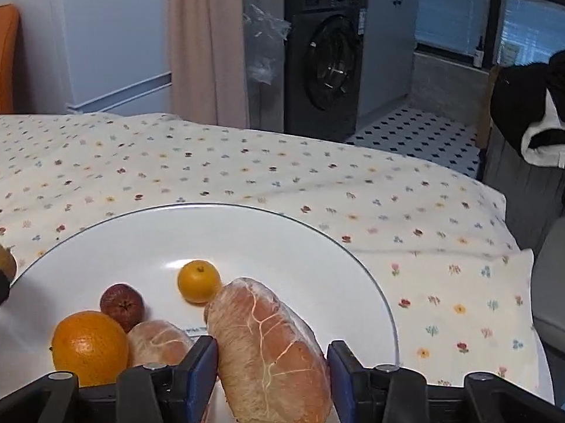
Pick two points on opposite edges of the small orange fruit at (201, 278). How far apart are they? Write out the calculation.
Physical size: about 2.5 cm
Edge pixels: (183, 297), (213, 266)
Size in pixels = sqrt((213 - 183)^2 + (297 - 266)^2) = 43 px
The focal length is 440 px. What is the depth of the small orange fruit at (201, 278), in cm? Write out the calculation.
Distance from the camera = focal length * physical size / size in pixels = 440 * 2.5 / 43 = 25.6 cm
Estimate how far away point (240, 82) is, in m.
1.28
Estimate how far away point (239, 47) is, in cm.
121.3
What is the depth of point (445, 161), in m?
1.98
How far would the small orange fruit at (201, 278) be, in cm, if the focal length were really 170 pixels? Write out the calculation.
Distance from the camera = focal length * physical size / size in pixels = 170 * 2.5 / 43 = 9.9 cm
